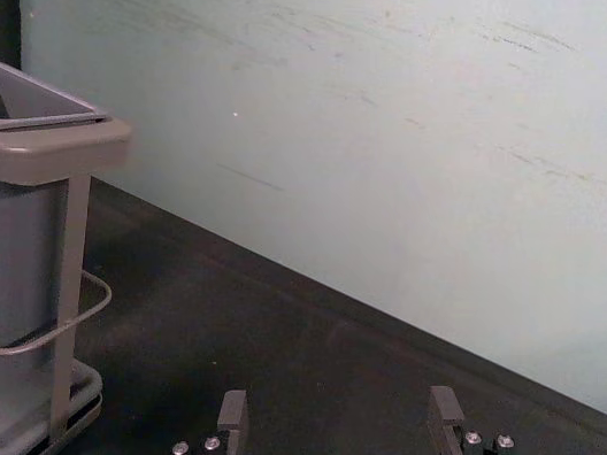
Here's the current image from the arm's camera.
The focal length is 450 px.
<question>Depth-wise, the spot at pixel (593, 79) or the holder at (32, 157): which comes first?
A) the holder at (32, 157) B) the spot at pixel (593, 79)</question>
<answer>A</answer>
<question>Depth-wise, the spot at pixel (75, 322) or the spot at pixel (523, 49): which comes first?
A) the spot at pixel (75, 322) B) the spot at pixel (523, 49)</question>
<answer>A</answer>
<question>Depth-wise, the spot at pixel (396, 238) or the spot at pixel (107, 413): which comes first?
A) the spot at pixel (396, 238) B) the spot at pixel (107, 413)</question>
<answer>B</answer>
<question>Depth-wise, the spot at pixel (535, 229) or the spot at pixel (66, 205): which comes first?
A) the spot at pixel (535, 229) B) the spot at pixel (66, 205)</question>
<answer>B</answer>
